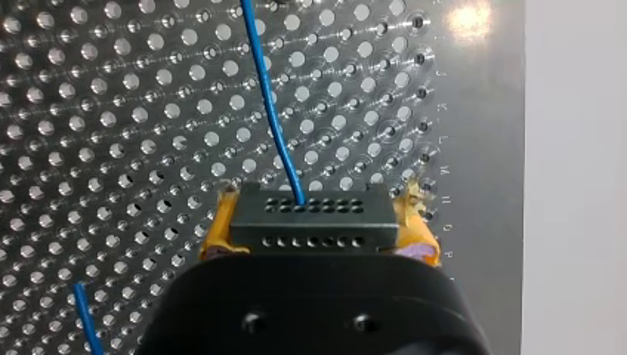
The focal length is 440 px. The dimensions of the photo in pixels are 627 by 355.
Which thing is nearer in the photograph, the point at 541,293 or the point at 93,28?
the point at 93,28

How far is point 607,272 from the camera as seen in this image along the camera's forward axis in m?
0.31

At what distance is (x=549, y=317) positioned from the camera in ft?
1.04

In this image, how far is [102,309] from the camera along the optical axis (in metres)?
0.32

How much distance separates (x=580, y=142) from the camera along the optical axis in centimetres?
27.8

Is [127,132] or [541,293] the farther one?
[541,293]

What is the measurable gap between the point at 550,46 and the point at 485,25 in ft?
0.14

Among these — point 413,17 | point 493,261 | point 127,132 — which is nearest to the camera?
point 413,17

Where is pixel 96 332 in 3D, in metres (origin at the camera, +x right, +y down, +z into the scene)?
(-0.155, 0.108, 0.321)

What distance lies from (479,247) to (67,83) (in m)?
0.28

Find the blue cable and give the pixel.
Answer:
[269,111]

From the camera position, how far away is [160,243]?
0.30 metres

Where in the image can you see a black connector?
(311,218)

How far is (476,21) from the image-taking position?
253 millimetres

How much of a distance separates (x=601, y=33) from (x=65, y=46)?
0.31 m

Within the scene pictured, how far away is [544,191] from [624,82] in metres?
0.08

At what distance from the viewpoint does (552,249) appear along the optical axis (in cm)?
30.1

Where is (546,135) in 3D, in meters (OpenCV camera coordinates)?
(0.146, -0.029, 0.277)

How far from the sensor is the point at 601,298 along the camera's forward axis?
314mm
